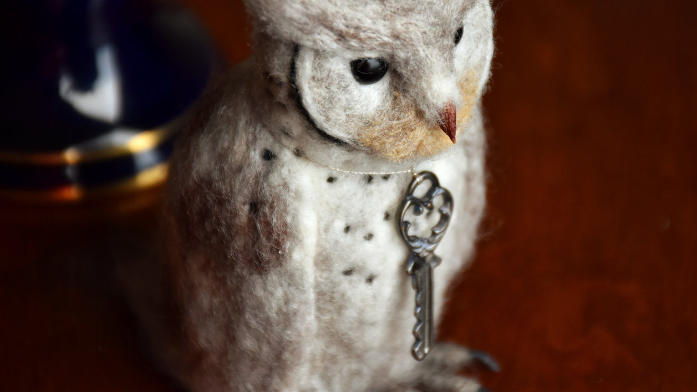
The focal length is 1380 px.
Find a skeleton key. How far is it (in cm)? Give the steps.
Position in the image: (423, 253)
Edge pixels: (420, 360), (425, 171)
Apparent size = √((425 − 420)² + (360 − 171)²) = 189 px
Actual size ≈ 4.1 cm
Distance = focal length × actual size / apparent size = 1380 × 4.1 / 189 = 29.9 cm
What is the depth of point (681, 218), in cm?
37.6
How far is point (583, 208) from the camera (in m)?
0.378
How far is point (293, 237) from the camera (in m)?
0.284
